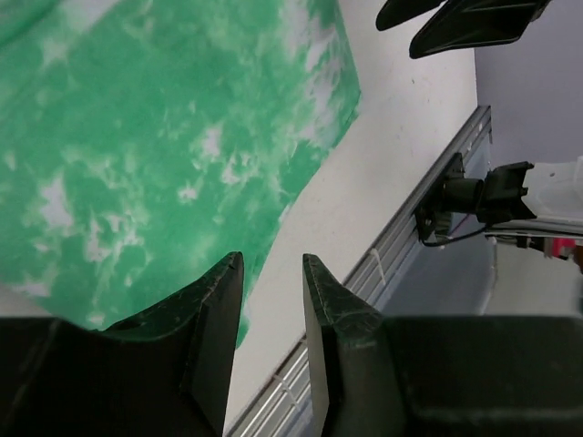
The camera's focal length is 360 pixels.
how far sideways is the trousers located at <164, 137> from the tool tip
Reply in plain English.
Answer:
Around 6.9 centimetres left.
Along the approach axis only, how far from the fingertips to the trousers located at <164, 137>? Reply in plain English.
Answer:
I'd say 9.7 centimetres.
